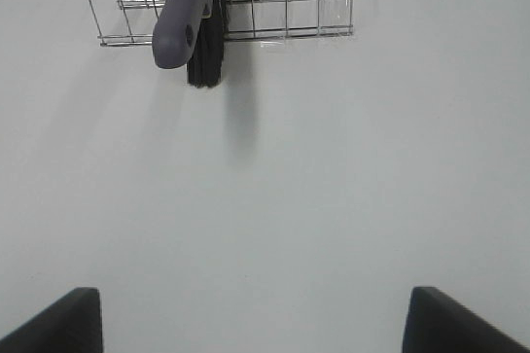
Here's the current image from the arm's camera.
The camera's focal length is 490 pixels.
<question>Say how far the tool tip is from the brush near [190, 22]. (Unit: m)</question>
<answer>0.295</answer>
